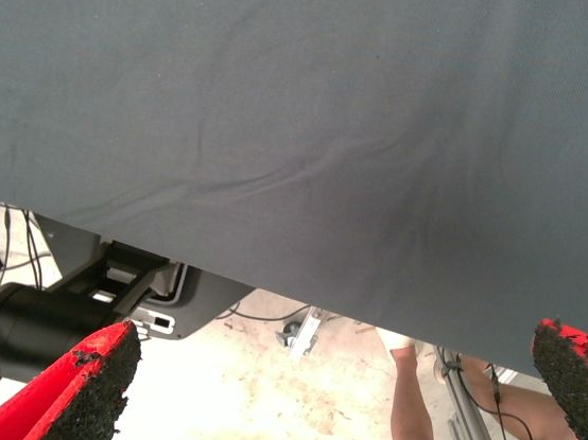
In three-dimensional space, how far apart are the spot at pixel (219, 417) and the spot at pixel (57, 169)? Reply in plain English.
They're about 149.1 cm apart.
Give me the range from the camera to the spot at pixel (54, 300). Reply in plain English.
58.0 cm from the camera.
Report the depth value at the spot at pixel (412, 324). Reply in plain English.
Estimated at 32.0 cm.
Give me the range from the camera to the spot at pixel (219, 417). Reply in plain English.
Maybe 153.9 cm.
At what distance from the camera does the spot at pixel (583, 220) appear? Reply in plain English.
Estimated at 28.0 cm.
